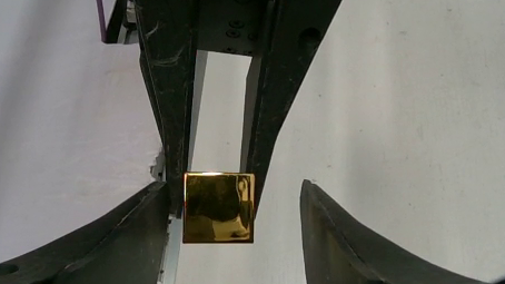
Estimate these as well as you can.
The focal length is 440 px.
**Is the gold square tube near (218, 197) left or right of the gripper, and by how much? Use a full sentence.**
For the fingers to line up with the gold square tube near (218, 197), the hand should shift 0.004 metres left.

